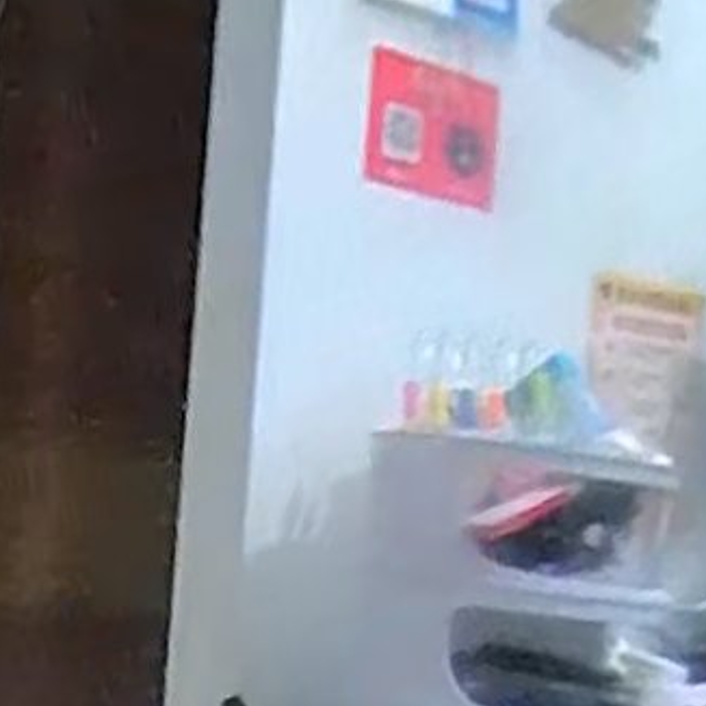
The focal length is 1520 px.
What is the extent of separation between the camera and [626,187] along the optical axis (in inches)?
59.71

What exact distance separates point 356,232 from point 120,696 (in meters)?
1.167

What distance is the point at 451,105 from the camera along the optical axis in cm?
139.0

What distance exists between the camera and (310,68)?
4.214 ft

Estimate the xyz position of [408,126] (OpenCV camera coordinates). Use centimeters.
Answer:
(4.9, -19.9, 135.7)

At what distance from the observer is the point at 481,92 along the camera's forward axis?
1406mm

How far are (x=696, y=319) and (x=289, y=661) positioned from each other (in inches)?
24.41

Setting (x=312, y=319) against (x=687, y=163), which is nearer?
(x=312, y=319)

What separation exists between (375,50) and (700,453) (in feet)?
1.784

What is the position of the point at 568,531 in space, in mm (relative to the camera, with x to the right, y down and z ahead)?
(154, 127, 1073)

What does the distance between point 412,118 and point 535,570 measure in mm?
467

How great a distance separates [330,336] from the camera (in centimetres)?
135.6

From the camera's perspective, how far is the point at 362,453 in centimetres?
127.4

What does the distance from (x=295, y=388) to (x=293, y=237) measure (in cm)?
14.0

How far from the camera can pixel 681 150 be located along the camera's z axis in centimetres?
154.3

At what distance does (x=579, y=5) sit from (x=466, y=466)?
0.534 meters

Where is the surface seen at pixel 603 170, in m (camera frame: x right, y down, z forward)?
(0.245, -0.178, 1.496)

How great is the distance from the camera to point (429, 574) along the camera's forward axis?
44.01 inches

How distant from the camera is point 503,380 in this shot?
129.4cm
